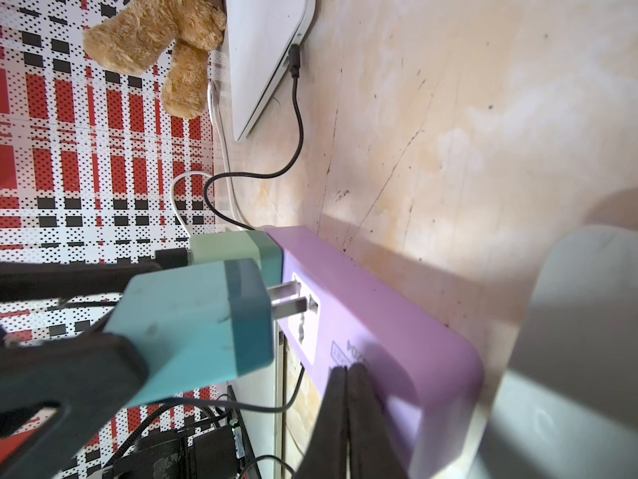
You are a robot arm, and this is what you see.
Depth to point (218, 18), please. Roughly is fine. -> 42 centimeters.
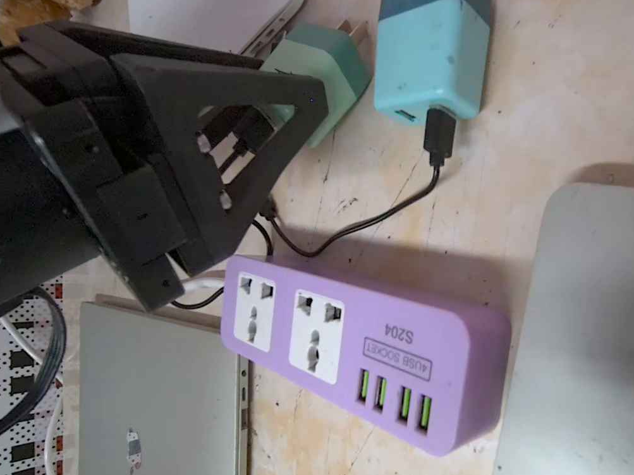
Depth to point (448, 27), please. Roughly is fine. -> 15 centimeters.
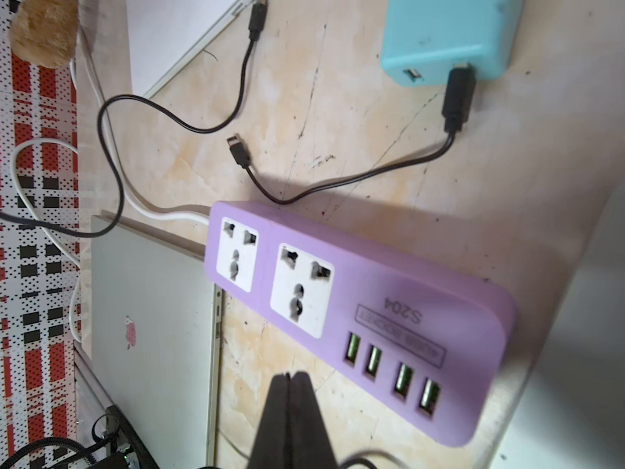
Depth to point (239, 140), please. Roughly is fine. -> 21 centimeters.
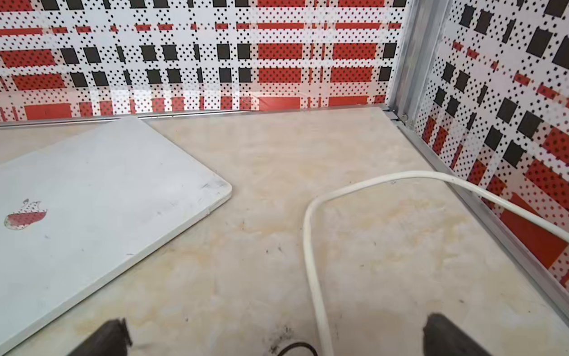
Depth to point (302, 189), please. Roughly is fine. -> 32 centimeters.
